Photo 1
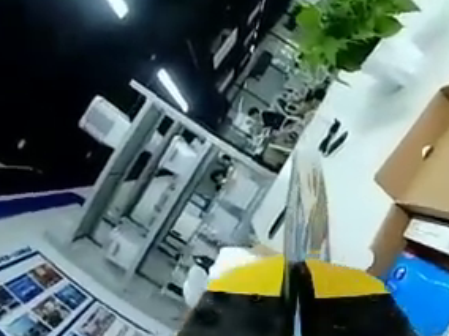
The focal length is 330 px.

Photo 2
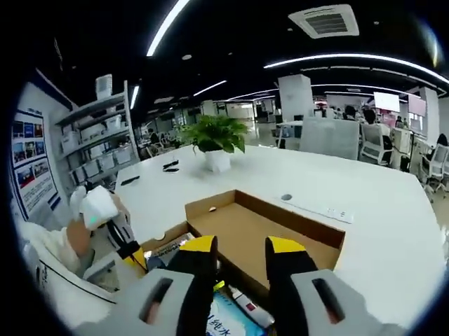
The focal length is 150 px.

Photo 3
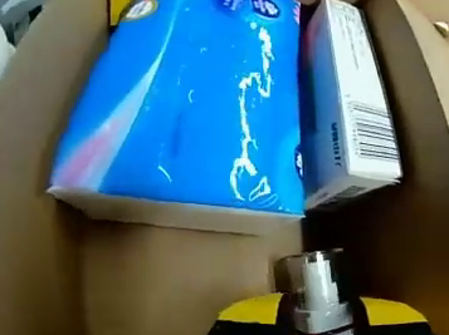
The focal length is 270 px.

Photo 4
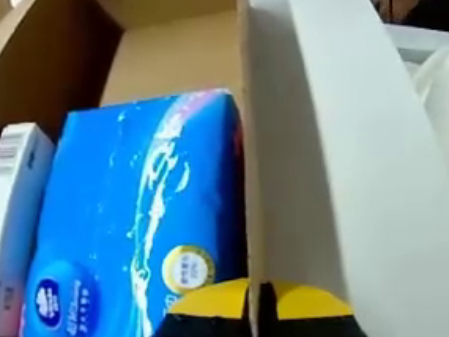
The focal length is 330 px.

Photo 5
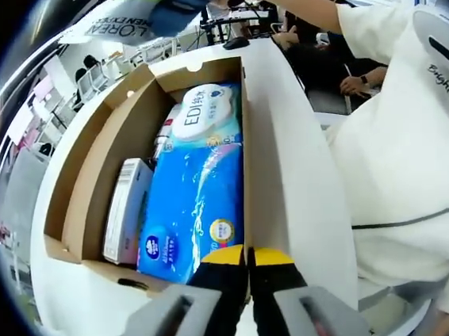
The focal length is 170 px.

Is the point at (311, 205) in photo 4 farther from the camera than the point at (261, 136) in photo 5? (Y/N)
N.
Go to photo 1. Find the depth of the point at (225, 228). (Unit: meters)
2.59
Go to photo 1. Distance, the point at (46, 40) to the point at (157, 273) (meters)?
2.26
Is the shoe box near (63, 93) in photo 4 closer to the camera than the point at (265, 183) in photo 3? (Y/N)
N.
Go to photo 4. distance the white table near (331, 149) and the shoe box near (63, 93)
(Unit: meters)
0.20
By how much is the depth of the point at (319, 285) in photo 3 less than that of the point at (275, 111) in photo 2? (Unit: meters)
5.08
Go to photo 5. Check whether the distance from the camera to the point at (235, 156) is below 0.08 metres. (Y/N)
N.
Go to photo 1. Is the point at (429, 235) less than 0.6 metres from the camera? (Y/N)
Y.
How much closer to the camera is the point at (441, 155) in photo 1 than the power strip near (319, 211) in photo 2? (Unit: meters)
0.08
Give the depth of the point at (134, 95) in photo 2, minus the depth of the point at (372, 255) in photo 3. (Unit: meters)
2.87
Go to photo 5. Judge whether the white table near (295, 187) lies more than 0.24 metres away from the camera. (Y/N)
N.
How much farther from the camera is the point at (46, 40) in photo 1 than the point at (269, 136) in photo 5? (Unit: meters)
1.97
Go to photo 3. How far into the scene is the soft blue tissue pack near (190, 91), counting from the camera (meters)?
0.10
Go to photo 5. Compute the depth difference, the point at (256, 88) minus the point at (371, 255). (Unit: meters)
0.17
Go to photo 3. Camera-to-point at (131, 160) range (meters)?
0.09
